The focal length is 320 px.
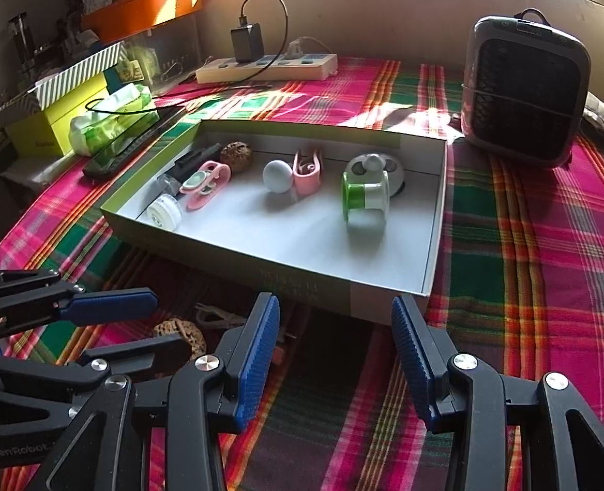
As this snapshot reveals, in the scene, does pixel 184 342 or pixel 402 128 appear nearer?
pixel 184 342

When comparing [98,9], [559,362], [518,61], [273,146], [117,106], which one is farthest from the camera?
[98,9]

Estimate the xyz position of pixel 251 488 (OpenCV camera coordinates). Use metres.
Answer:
(-0.027, 0.114, 0.116)

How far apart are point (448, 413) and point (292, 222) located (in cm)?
17.8

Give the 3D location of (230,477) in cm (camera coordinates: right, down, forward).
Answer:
(-3.7, 11.1, 12.0)

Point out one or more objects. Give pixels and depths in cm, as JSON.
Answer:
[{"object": "box", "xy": [283, 272], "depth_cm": 16.2}, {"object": "power strip", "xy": [272, 73], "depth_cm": 44.7}, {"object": "grey heater", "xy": [523, 92], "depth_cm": 19.3}]

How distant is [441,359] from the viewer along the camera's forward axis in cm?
7.8

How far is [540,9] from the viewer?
12.19 inches

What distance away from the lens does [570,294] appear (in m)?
0.150

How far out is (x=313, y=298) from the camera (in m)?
0.171

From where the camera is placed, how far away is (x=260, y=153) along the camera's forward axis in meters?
0.295

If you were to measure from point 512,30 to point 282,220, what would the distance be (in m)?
0.244

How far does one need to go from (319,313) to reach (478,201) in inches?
5.96

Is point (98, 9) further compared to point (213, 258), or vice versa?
point (98, 9)

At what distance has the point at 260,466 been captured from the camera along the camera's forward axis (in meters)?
0.124

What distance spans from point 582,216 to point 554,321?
0.391 ft

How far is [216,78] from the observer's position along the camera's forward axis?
0.493 meters

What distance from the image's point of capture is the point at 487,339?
0.148 m
